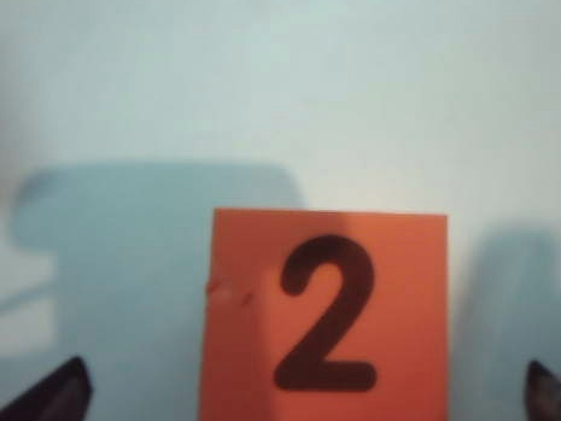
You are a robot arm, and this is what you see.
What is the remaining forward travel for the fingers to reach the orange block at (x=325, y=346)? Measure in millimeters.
15 millimeters
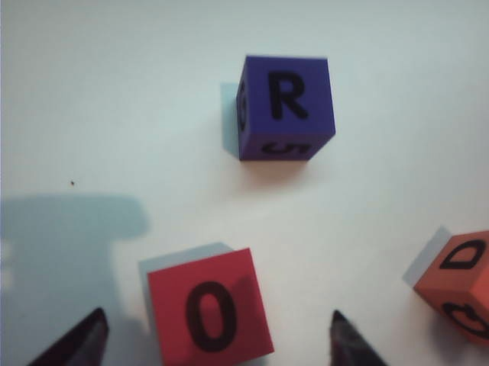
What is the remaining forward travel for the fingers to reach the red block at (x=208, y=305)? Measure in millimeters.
51 millimeters
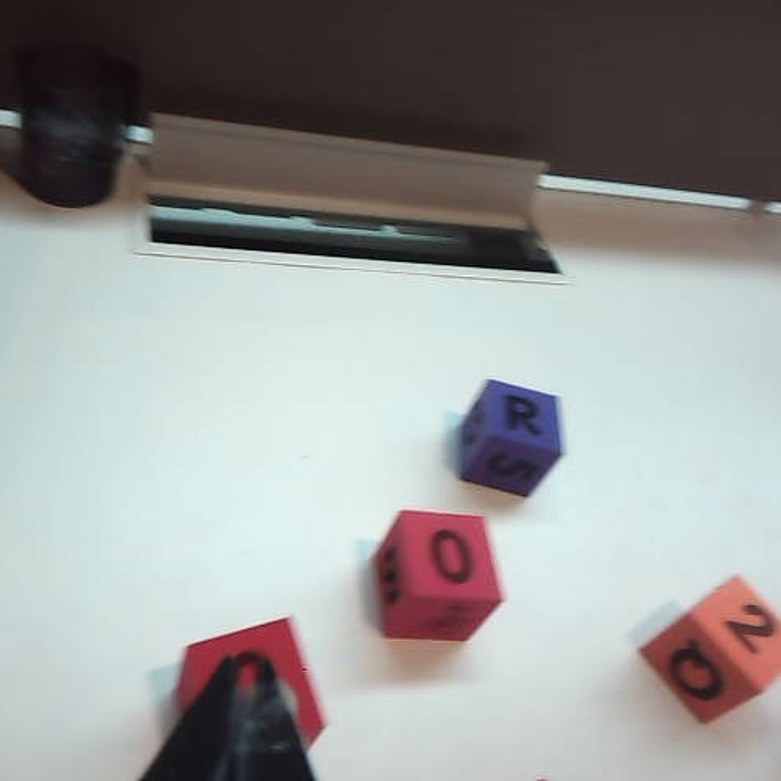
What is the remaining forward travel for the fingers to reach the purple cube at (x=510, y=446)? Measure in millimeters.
324 millimeters
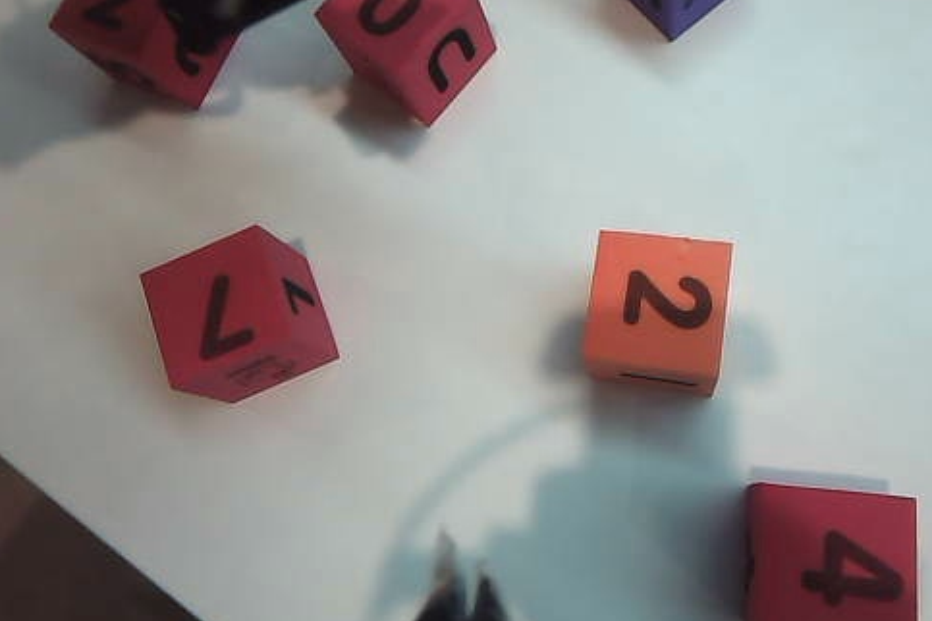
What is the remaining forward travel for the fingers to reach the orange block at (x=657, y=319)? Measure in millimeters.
199 millimeters
